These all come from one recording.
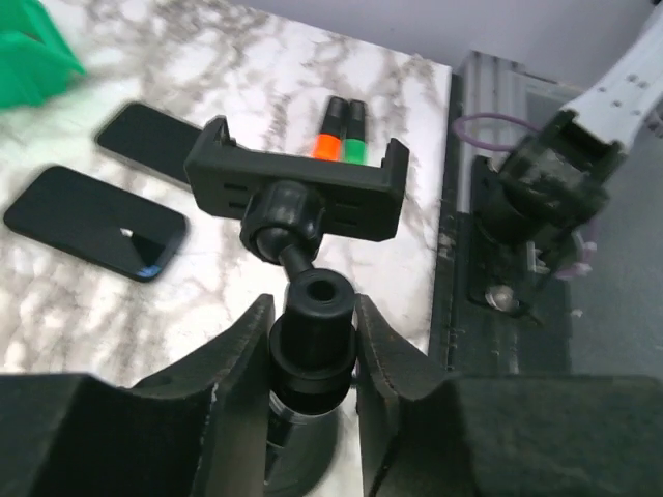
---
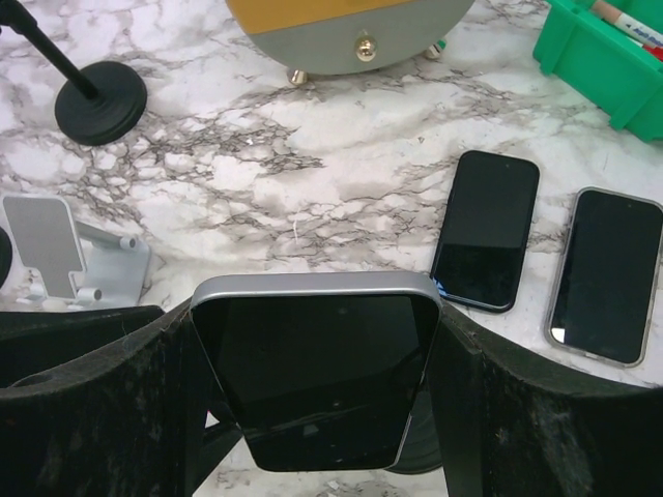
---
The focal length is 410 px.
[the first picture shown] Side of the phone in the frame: left.
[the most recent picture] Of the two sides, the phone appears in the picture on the right.
